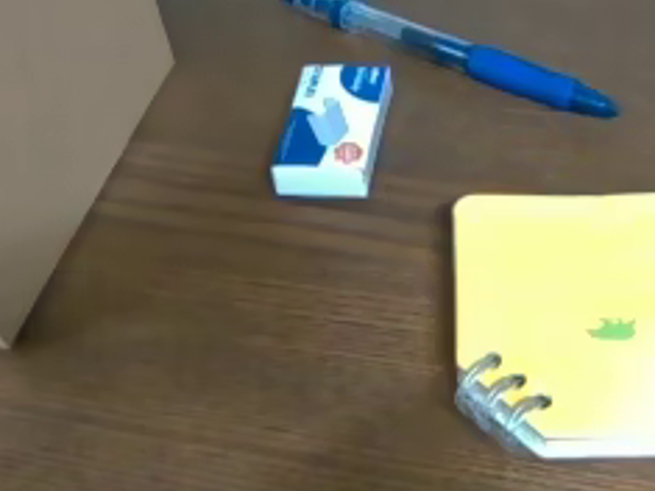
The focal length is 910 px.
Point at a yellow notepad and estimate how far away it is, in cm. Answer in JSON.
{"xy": [609, 299], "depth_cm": 24.5}
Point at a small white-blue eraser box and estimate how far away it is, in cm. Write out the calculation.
Position in the image: (330, 146)
Opposite edges: (291, 120), (381, 140)
Size in pixels = √((381 − 291)² + (140 − 120)²) = 92 px
True size ≈ 3.1 cm
Depth = focal length × true size / size in pixels = 910 × 3.1 / 92 = 30.7 cm
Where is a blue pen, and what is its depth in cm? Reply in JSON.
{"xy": [489, 65], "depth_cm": 31.8}
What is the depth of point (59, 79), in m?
0.275
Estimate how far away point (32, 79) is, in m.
0.260
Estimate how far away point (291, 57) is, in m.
0.345
